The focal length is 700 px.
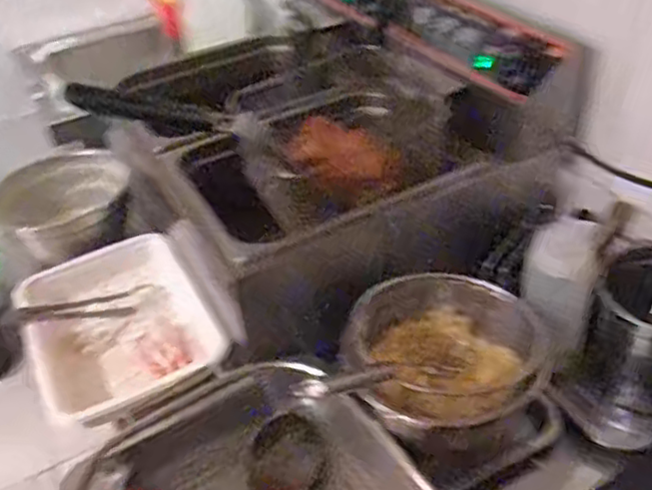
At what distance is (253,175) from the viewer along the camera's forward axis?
81.4 cm

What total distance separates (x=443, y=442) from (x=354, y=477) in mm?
96

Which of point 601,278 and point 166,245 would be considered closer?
point 601,278

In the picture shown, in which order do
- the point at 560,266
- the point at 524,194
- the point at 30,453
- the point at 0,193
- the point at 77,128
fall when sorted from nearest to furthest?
the point at 560,266 → the point at 524,194 → the point at 0,193 → the point at 77,128 → the point at 30,453

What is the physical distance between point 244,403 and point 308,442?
0.08 m

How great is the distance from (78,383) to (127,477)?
0.543ft

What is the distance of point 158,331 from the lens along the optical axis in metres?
0.85

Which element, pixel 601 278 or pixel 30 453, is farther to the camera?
pixel 30 453

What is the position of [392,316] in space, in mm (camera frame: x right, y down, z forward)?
(69, 74, 722)

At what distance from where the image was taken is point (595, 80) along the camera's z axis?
2.529ft

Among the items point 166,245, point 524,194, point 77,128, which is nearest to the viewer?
point 524,194

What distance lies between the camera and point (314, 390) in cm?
52.2

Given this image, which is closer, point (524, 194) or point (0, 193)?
point (524, 194)

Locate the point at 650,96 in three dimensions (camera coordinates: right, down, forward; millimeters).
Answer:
(330, -151, 707)

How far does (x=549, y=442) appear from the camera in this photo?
679 millimetres

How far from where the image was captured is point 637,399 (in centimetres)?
71.7

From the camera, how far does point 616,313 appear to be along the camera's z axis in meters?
0.68

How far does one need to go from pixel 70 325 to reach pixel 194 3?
0.83 meters

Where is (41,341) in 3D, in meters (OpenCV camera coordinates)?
(-0.326, 0.111, 0.801)

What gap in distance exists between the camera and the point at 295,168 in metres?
0.77

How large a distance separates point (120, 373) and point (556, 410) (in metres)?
0.50

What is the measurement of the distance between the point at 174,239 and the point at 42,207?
0.28 metres

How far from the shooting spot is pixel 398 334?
2.379 ft
